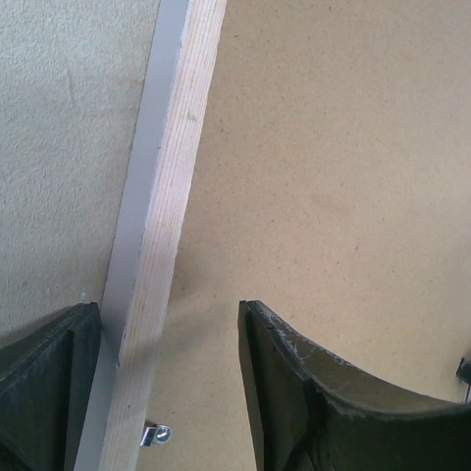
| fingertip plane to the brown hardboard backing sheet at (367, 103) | 0.120 m. |
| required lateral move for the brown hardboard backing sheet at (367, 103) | Right. |
